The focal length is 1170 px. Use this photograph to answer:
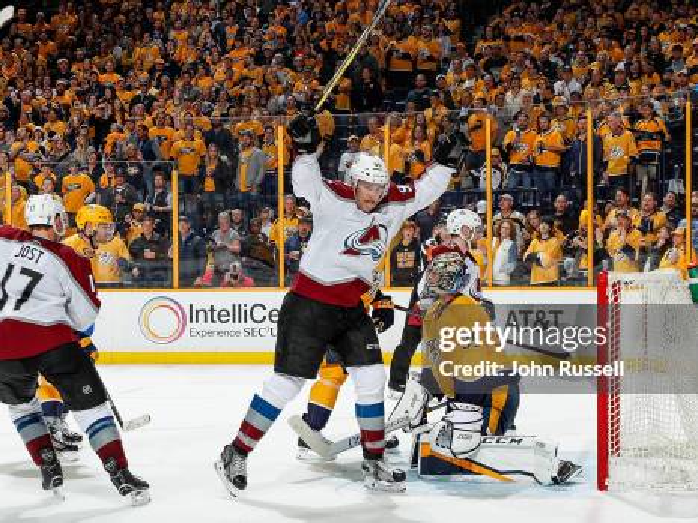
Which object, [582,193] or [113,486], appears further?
[582,193]

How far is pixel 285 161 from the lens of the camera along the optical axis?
35.4 feet

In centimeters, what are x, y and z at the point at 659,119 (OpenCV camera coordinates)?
(262, -120, 988)

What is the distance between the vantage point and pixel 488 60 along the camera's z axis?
13977 millimetres

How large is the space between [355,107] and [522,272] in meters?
4.39

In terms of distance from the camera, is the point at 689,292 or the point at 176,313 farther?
the point at 176,313

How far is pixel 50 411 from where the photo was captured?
230 inches

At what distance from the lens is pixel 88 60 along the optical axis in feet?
51.9

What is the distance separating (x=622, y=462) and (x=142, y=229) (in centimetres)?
664

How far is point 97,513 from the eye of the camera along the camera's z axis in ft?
15.3

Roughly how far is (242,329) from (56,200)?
612 centimetres

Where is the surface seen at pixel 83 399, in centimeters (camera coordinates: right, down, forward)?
(-109, 57, 479)

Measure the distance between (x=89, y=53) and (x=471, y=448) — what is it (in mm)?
12697

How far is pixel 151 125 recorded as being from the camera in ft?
42.1

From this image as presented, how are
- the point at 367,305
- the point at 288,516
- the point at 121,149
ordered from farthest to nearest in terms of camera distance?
the point at 121,149, the point at 367,305, the point at 288,516

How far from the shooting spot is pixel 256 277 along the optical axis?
10977mm

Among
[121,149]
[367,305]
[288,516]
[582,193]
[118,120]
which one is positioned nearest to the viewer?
[288,516]

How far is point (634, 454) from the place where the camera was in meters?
5.42

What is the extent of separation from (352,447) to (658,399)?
1.46 m

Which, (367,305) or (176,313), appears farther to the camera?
(176,313)

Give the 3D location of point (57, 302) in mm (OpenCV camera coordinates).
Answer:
(-1206, 171, 4829)

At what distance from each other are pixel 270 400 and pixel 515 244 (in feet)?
18.6

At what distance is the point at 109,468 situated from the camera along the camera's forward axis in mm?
4776
